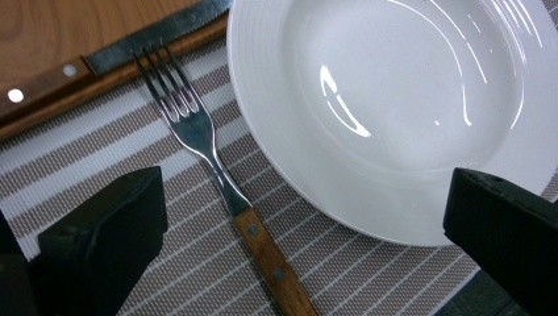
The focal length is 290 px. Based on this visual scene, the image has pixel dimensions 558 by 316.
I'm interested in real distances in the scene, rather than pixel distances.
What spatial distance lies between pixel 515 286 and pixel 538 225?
0.02 meters

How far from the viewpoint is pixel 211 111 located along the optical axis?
0.565ft

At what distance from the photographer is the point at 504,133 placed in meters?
0.18

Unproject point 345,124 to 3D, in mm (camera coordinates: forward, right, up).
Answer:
(177, 41, 20)

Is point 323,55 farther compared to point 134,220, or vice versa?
point 323,55

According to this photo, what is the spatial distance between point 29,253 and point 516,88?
0.30 meters

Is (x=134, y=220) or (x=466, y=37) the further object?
(x=466, y=37)

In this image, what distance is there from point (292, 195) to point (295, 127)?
0.04 meters

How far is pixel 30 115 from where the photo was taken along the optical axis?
0.481 feet

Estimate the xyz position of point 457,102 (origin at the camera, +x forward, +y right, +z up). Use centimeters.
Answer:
(19.2, 12.1, 3.7)

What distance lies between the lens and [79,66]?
0.15 meters

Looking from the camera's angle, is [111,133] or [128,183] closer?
[128,183]

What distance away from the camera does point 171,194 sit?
0.525 feet

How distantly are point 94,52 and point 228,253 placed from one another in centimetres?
13.8

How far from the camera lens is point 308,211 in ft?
0.56

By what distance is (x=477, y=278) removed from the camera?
18.4cm

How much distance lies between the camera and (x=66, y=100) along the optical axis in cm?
15.2

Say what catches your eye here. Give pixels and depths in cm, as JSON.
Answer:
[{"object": "fork", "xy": [217, 165], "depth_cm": 16.4}, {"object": "white plate", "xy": [395, 112], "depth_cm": 18.7}, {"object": "knife", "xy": [79, 62], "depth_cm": 15.3}]
